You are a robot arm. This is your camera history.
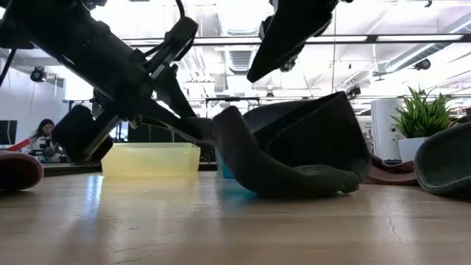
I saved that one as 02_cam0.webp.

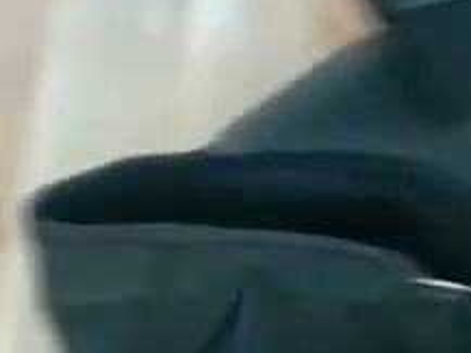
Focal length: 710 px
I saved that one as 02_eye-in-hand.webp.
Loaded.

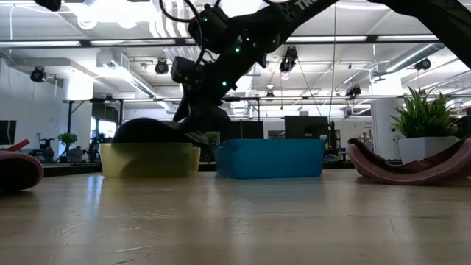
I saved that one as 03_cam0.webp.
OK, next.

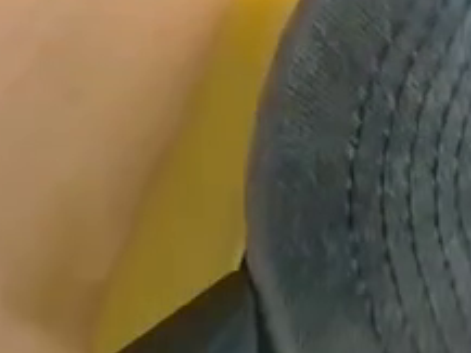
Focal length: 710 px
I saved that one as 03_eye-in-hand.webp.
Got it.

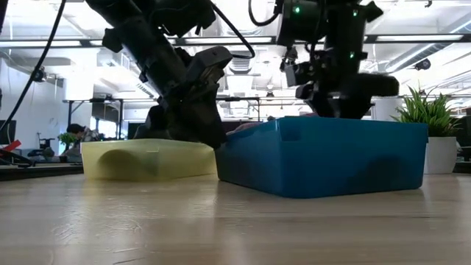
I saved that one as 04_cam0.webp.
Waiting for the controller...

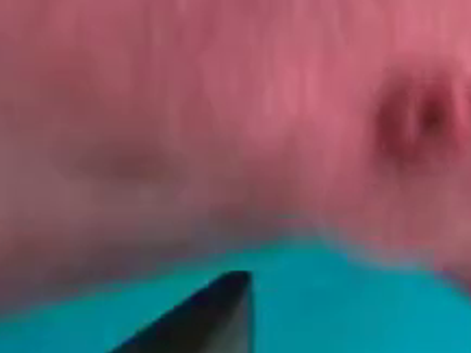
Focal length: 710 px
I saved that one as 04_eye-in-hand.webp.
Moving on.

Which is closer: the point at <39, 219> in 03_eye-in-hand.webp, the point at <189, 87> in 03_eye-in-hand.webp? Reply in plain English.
The point at <39, 219> in 03_eye-in-hand.webp is nearer the lens.

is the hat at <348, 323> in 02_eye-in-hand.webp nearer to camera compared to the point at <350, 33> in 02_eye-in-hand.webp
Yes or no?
Yes.

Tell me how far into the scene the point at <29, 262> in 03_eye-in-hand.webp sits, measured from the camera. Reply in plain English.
Estimated at 17.5cm.

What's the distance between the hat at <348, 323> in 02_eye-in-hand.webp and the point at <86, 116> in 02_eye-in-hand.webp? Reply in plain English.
Approximately 12.4cm.

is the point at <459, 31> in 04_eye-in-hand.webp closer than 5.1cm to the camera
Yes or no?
No.

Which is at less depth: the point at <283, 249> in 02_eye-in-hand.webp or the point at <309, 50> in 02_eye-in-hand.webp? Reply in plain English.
The point at <283, 249> in 02_eye-in-hand.webp is in front.

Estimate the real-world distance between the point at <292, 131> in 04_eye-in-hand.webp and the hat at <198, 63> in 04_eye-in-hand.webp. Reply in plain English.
Roughly 1.5cm.

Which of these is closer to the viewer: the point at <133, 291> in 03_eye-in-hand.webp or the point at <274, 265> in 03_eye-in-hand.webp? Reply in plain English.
Going with the point at <274, 265> in 03_eye-in-hand.webp.

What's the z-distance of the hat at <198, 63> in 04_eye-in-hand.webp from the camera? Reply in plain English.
Its depth is about 9.1cm.

